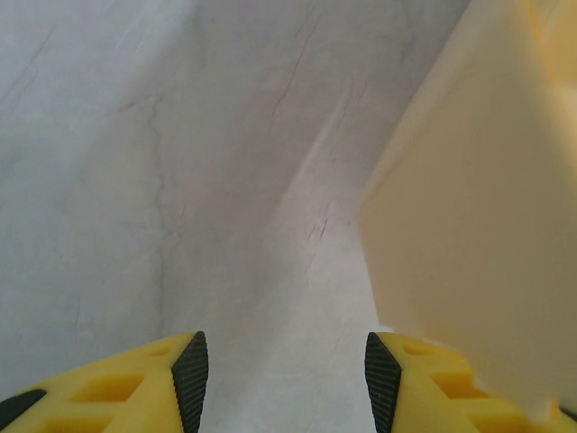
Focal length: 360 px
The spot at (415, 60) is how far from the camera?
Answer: ~18.2 cm.
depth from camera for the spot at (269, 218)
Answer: ~16.7 cm.
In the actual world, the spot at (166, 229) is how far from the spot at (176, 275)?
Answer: ~2.2 cm.
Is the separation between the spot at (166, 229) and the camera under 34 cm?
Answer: Yes.
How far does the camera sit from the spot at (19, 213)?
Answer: ~16.7 cm.
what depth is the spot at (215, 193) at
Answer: ~16.9 cm.
